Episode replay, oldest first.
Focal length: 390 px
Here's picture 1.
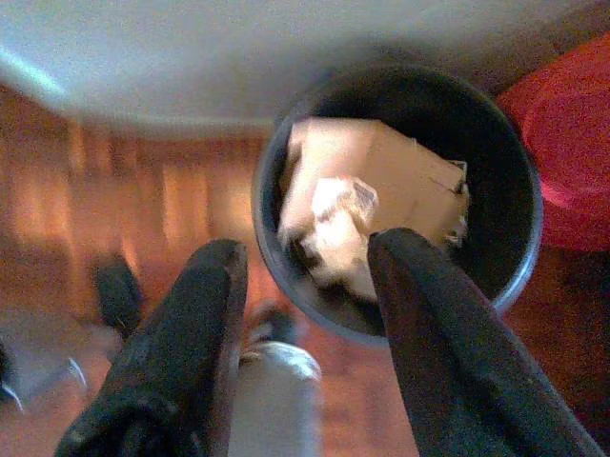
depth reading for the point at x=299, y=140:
37.5 centimetres
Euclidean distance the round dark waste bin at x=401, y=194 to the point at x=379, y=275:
30.6 centimetres
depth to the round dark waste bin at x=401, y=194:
39.0 centimetres
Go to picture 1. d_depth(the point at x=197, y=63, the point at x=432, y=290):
36.8 centimetres
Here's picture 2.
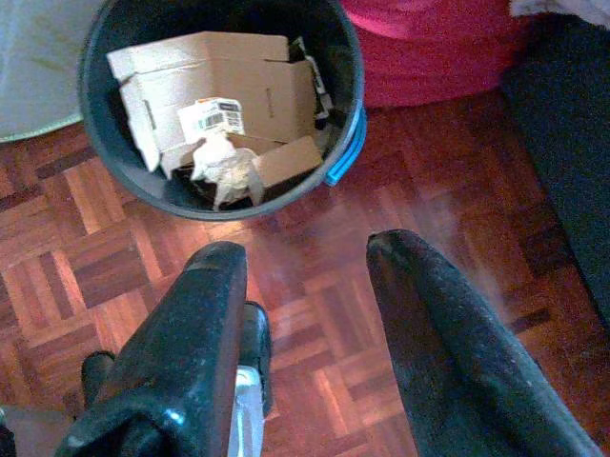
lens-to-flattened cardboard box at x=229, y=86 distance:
44.0 centimetres
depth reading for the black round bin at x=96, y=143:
37.8 centimetres
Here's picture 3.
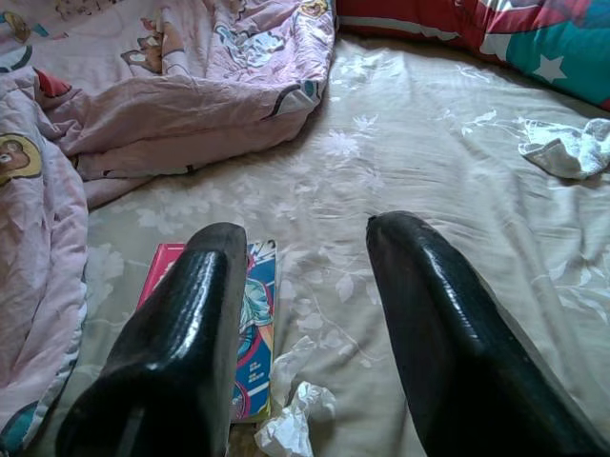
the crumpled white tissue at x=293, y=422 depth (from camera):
27.5 centimetres
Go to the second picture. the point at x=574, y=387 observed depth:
62.8 centimetres
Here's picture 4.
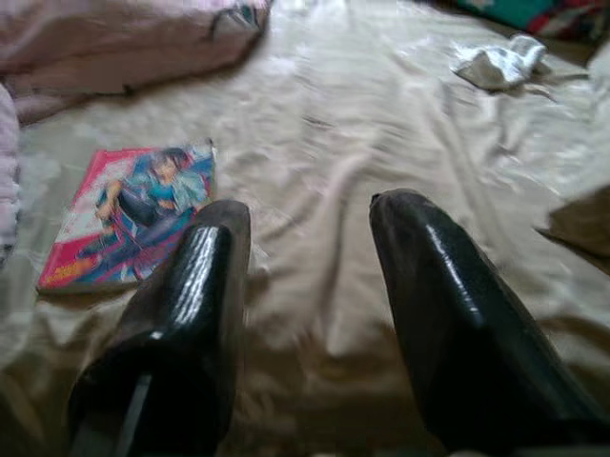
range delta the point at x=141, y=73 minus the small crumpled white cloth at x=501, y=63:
-9.4 centimetres
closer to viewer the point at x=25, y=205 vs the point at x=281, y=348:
The point at x=281, y=348
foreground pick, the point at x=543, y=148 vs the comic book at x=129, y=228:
The comic book at x=129, y=228
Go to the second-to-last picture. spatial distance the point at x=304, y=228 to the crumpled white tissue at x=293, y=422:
20.8 centimetres
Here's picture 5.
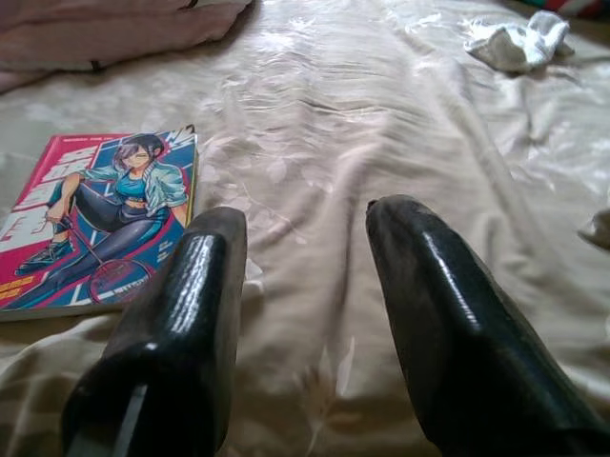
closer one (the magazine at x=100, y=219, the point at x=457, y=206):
The magazine at x=100, y=219
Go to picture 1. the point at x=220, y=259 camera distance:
8.0 centimetres
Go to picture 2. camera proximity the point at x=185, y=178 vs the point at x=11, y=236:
The point at x=185, y=178
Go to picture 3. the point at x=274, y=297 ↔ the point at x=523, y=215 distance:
32.4 centimetres
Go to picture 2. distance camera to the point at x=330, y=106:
42.9 centimetres
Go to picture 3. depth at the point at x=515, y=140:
57.6 centimetres
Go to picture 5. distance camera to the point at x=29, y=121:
34.6 centimetres
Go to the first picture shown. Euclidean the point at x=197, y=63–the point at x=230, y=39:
6.9 centimetres
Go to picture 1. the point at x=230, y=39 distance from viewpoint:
38.6 centimetres
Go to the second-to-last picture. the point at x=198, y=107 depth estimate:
47.6 centimetres
